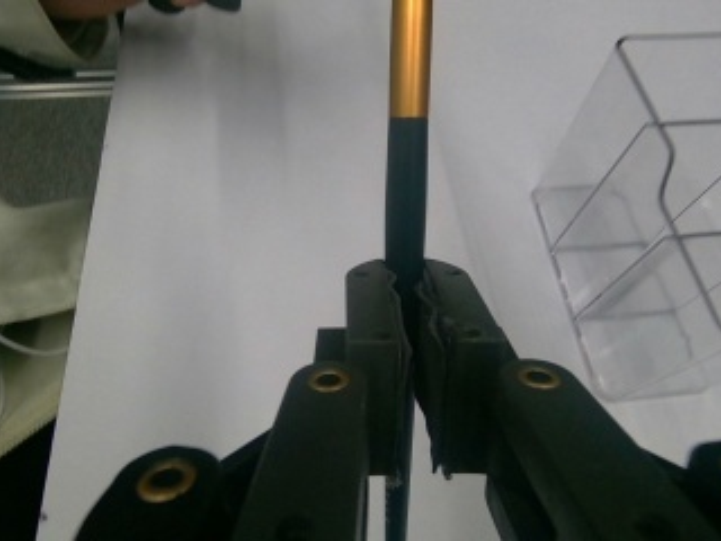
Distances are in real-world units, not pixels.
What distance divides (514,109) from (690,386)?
194 millimetres

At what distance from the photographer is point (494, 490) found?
0.240 feet

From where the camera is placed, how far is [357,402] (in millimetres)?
62

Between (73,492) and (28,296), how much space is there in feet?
0.396

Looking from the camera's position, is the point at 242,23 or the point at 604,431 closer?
the point at 604,431

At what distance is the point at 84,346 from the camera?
23.2cm

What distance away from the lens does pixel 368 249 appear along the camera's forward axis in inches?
10.51

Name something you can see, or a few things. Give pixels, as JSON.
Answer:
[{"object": "gold band", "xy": [411, 64]}]

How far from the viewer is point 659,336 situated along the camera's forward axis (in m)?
0.189

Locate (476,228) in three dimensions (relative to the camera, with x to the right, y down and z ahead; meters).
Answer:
(0.065, -0.024, 0.277)

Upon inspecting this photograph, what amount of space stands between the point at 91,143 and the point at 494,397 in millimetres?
1284

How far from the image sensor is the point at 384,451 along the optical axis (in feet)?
0.248

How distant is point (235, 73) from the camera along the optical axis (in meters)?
0.323

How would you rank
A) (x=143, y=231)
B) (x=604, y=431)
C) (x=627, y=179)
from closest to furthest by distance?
(x=604, y=431) → (x=627, y=179) → (x=143, y=231)

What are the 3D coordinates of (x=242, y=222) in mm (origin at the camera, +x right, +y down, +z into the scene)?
(-65, -27, 270)

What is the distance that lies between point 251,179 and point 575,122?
0.574ft

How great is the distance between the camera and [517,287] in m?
0.260

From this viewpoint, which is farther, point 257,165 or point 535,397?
point 257,165
